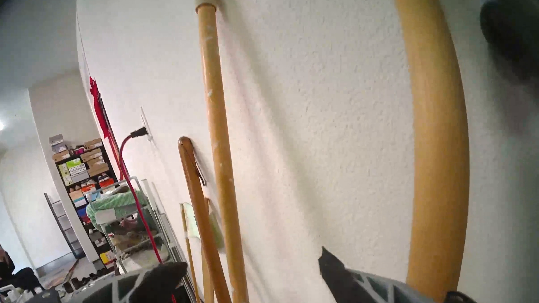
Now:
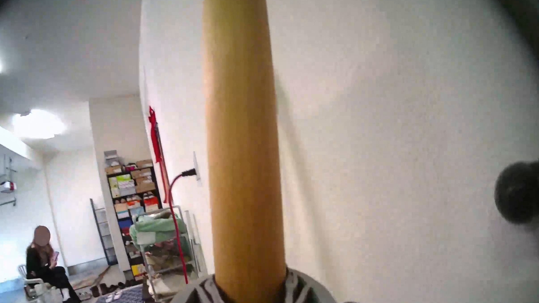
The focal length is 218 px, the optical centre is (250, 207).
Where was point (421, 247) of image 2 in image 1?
[412, 130]
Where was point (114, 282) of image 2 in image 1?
[85, 274]
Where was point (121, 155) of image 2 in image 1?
[67, 139]
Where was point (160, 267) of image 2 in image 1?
[127, 245]
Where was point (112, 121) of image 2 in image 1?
[54, 104]
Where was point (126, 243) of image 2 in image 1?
[89, 231]
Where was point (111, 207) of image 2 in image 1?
[66, 196]
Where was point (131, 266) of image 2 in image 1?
[100, 255]
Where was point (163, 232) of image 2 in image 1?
[122, 207]
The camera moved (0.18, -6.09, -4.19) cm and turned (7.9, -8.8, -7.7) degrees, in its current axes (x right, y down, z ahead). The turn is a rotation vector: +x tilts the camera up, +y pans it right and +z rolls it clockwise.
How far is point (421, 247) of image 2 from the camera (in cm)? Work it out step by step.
Match in image 1: (412, 130)
Lens distortion: too large to triangulate
Estimated depth ≈ 18.9 cm
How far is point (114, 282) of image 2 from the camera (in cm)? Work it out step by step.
Match in image 1: (85, 274)
Lens distortion: too large to triangulate
Estimated depth ≈ 367.7 cm
